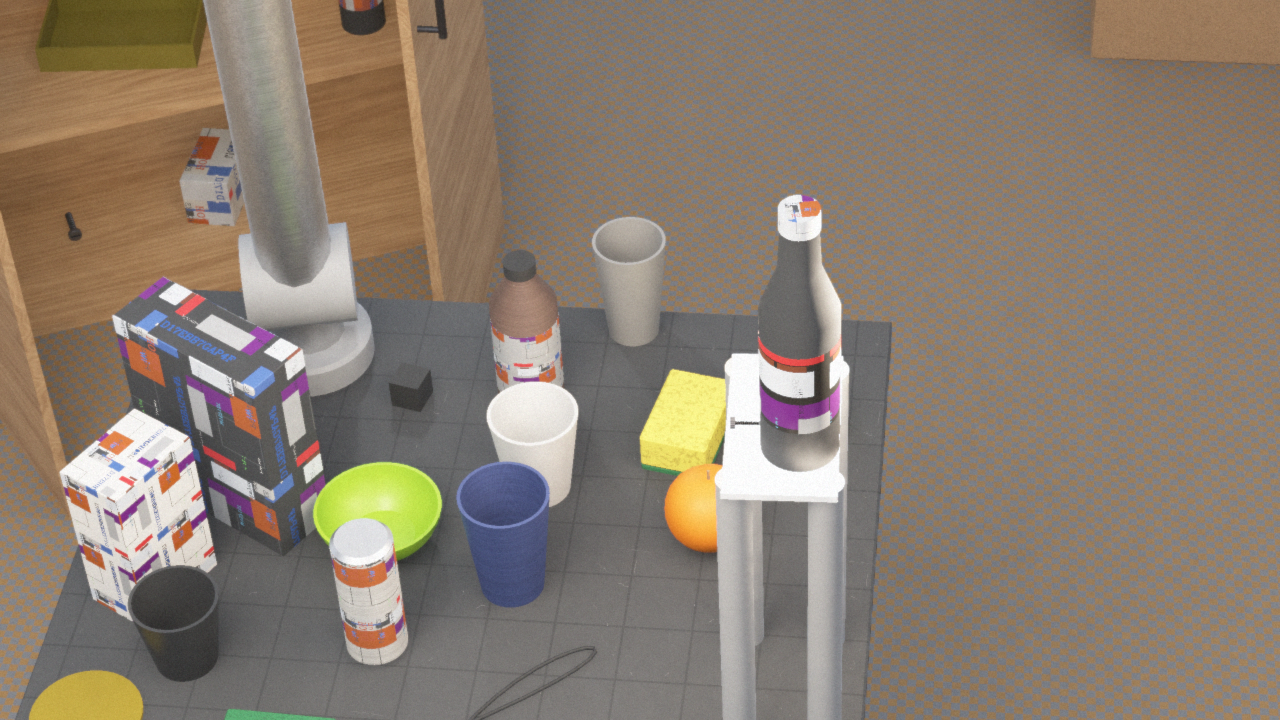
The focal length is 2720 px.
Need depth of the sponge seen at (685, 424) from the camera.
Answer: 2.47m
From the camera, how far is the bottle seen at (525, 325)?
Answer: 2.47m
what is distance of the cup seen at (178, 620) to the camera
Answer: 2.35m
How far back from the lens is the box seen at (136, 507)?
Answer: 2.29m
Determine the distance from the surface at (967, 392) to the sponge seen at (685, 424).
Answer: 1.18m
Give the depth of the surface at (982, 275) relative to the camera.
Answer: 3.75m
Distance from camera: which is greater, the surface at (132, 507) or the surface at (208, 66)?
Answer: the surface at (208, 66)
